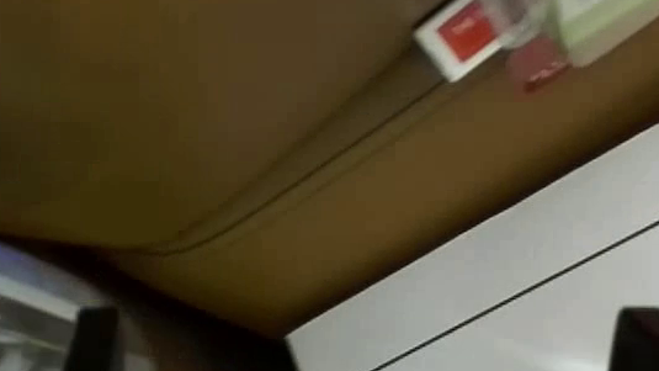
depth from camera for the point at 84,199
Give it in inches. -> Depth: 9.8 inches.
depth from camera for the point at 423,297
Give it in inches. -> Depth: 13.3 inches.
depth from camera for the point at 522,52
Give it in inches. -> Depth: 10.3 inches.
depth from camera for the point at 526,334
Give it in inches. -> Depth: 12.5 inches.
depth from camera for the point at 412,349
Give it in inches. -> Depth: 13.2 inches.
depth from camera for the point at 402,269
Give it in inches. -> Depth: 13.8 inches.
